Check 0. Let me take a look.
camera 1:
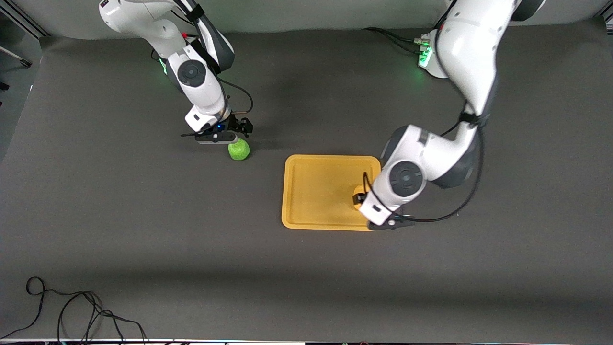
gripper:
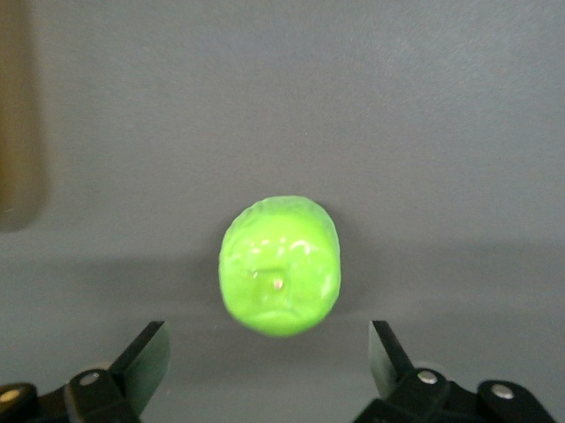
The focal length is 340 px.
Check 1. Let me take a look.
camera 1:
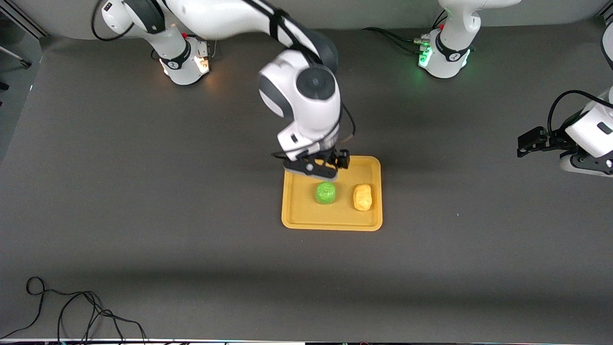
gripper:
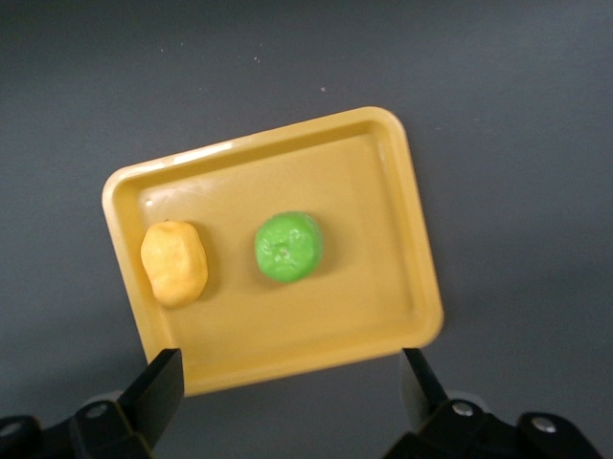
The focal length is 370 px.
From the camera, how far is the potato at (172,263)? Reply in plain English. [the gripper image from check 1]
The estimated depth of the potato at (172,263) from the camera is 14.1 in.
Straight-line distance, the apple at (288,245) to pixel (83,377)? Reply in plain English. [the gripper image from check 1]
Taking depth into account, the apple at (288,245) and pixel (83,377) are 12.2 in apart.
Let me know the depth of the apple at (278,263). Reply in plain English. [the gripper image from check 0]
The camera is separated from the apple at (278,263) by 6.5 in.
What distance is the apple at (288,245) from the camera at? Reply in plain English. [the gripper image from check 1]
From where the picture was taken, the apple at (288,245) is about 13.7 in away.
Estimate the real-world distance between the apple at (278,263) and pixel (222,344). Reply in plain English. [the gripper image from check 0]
The direct distance between the apple at (278,263) and pixel (222,344) works out to 4.6 in.
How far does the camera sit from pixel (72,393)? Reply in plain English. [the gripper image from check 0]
The camera depth at pixel (72,393) is 3.9 in.
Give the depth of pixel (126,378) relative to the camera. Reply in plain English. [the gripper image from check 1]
Pixel (126,378) has a depth from the camera of 17.2 in.
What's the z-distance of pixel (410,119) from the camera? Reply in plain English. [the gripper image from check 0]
In camera coordinates, pixel (410,119) has a depth of 8.7 in.
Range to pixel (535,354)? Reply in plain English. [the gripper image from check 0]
Pixel (535,354) has a depth from the camera of 9.6 in.
